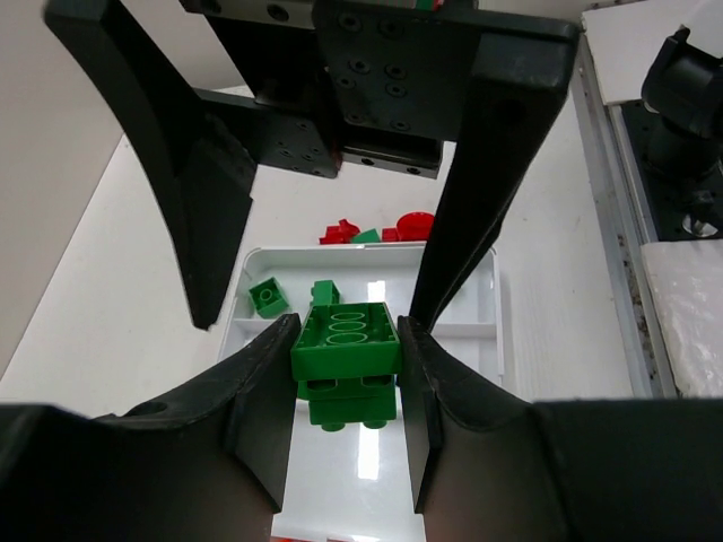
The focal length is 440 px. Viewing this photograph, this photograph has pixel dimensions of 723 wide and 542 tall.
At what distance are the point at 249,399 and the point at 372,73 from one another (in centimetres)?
8.9

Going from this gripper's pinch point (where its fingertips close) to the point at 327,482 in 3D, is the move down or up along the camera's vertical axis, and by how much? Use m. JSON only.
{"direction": "down", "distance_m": 0.165}

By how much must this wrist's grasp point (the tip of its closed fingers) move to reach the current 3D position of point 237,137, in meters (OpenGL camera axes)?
(-0.045, 0.072, -0.027)

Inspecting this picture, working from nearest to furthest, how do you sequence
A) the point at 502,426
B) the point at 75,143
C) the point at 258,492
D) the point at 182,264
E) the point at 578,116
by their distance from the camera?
the point at 502,426
the point at 258,492
the point at 182,264
the point at 578,116
the point at 75,143

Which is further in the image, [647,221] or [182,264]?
[647,221]

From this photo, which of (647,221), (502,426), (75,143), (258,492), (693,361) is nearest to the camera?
(502,426)

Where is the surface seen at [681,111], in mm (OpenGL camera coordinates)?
(273, 143, -376)

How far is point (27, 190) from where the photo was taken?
566 millimetres

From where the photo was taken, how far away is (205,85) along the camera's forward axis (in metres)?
0.80

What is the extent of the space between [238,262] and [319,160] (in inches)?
15.16

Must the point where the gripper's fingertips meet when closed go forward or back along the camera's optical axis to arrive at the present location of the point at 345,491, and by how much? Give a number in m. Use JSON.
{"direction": "forward", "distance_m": 0.232}

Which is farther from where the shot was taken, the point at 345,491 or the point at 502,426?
the point at 345,491

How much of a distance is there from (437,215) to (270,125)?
0.07 m

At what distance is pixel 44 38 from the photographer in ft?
1.96

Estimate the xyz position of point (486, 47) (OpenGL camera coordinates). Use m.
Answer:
(0.026, 0.049, -0.093)

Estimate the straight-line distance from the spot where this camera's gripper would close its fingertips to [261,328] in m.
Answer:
0.33

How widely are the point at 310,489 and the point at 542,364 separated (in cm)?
23.8

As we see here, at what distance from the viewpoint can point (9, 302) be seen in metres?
0.54

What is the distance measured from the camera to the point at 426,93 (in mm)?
121

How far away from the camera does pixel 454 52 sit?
0.10 m

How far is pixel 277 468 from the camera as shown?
0.358ft

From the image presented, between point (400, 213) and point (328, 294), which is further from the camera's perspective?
point (400, 213)

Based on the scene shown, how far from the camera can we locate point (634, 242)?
1.470 ft

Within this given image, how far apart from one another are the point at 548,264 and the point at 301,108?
14.56 inches

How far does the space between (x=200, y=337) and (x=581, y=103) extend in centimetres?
54.2

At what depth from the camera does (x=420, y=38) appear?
102 mm

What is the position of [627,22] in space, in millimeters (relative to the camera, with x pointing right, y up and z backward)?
(357, 347, -594)
